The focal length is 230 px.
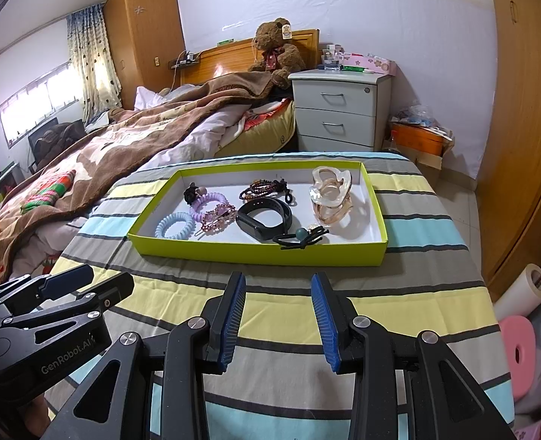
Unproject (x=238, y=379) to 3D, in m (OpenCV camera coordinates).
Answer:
(-0.025, 0.118, 0.141)

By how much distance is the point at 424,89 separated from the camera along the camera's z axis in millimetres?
904

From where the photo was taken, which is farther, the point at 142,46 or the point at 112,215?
the point at 142,46

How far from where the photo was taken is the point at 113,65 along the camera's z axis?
1.71m

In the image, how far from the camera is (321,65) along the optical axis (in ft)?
3.34

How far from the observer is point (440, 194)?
1.01m

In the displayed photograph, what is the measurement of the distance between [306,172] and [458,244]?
21.9cm

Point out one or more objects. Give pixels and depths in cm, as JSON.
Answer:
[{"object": "headboard", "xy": [218, 62], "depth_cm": 153.7}]

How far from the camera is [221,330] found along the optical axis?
7.4 centimetres

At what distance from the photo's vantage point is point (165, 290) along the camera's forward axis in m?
0.21

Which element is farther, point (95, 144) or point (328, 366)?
point (95, 144)

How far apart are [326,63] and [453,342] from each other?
47.48 inches

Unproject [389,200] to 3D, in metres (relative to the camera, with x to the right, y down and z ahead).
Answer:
(0.153, -0.025, 0.269)

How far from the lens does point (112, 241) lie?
0.917 ft

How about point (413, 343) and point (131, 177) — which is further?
point (131, 177)

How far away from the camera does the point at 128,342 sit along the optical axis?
0.06m

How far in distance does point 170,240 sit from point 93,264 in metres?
0.15

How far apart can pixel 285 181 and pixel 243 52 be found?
158.4 centimetres
